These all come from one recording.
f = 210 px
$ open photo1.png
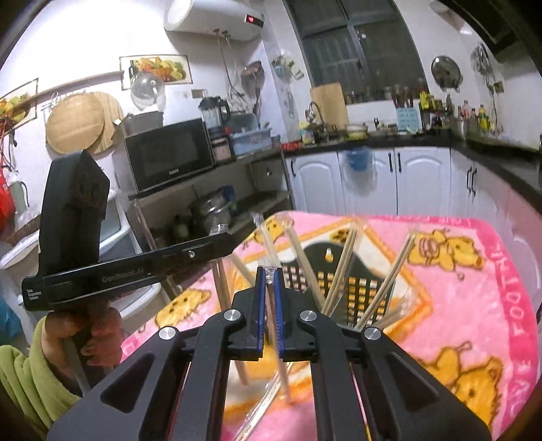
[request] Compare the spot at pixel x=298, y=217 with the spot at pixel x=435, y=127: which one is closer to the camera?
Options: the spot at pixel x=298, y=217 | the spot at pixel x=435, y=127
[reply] the spot at pixel x=298, y=217
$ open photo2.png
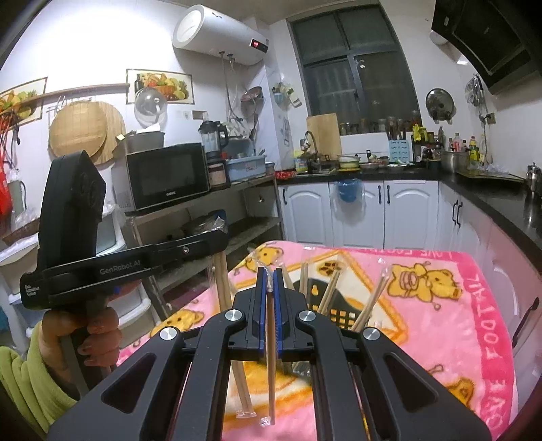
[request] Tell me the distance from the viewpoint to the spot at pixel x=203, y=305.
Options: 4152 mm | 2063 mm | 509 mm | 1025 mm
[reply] 509 mm
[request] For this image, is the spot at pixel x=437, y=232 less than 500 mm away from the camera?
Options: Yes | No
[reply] No
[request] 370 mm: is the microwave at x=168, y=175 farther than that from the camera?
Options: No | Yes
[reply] Yes
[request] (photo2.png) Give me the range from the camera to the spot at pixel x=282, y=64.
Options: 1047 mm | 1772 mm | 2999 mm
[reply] 1772 mm
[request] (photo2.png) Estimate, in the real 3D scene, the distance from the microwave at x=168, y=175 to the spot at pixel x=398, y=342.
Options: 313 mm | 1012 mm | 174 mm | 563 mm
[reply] 1012 mm
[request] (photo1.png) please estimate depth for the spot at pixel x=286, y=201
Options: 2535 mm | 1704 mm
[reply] 1704 mm
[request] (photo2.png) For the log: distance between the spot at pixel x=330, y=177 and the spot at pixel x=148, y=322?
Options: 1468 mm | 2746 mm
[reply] 1468 mm
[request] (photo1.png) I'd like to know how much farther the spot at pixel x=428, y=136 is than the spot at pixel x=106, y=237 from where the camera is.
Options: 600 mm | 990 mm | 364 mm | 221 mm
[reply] 364 mm
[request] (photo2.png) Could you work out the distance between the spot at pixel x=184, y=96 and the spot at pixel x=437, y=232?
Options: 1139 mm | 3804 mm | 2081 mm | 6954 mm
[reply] 2081 mm
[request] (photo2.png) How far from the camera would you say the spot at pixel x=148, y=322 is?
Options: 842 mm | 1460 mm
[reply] 842 mm
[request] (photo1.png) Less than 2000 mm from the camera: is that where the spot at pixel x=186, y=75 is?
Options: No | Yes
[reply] Yes
